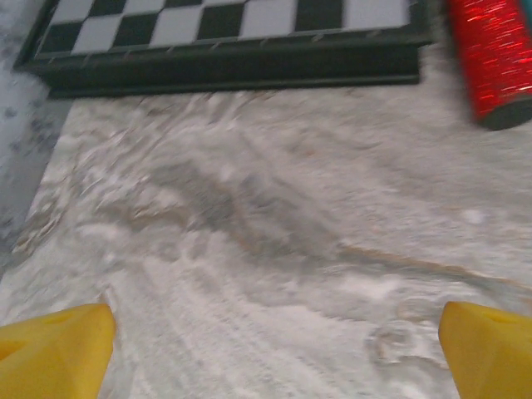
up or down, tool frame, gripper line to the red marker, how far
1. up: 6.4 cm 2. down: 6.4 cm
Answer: 1
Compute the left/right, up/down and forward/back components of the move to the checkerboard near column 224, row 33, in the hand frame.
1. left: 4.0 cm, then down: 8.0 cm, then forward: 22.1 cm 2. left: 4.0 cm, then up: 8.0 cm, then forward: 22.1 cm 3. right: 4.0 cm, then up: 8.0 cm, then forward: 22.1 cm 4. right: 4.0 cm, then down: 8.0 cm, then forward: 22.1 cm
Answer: 2
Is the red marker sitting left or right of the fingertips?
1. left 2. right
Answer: 2
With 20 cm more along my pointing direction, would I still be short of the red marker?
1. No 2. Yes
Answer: 1
